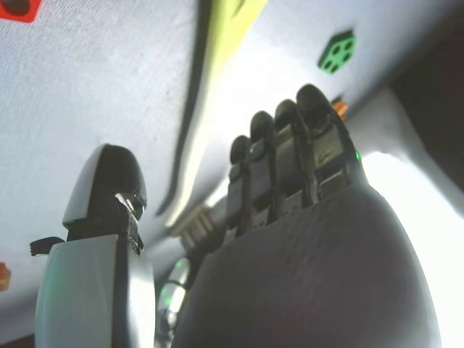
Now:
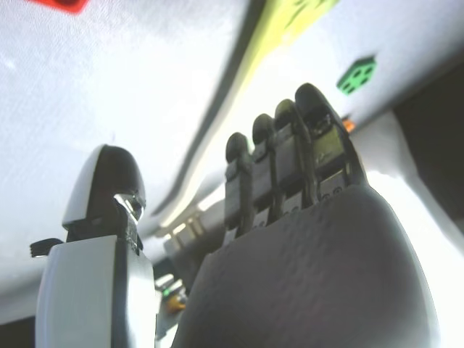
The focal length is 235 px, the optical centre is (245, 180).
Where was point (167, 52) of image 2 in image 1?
[128, 49]
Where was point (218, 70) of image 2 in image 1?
[185, 62]
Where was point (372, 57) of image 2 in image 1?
[350, 31]
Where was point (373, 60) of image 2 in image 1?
[352, 34]
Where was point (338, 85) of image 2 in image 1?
[319, 65]
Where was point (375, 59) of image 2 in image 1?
[353, 33]
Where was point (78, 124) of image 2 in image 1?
[60, 129]
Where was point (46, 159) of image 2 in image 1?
[38, 166]
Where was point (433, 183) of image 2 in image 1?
[441, 157]
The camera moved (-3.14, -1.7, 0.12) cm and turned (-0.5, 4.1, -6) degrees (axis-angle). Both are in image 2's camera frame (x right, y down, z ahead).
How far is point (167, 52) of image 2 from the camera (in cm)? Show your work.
Match in image 1: (128, 49)
Lens distortion: small
Without the rotation = (128, 49) rotated by (0.5, -4.1, 6) degrees = (121, 28)
Parallax in x = 121 − 167 = -46 px
Pixels from centre = 121 − 245 = -124 px
Depth = (focal length × move right − pixels from centre × move ahead) ÷ parallax = (235 × (-3.14) − (-124) × 0.12) ÷ (-46) = (-737.9 − (-14.88)) ÷ (-46) = -723.02 ÷ (-46) = 15.7 cm
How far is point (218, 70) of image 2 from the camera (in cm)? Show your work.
Match in image 1: (185, 62)
Lens distortion: small
Without the rotation = (185, 62) rotated by (0.5, -4.1, 6) degrees = (180, 50)
Parallax in x = 180 − 218 = -38 px
Pixels from centre = 180 − 245 = -65 px
Depth = (focal length × move right − pixels from centre × move ahead) ÷ parallax = (235 × (-3.14) − (-65) × 0.12) ÷ (-38) = (-737.9 − (-7.8)) ÷ (-38) = -730.1 ÷ (-38) = 19.2 cm
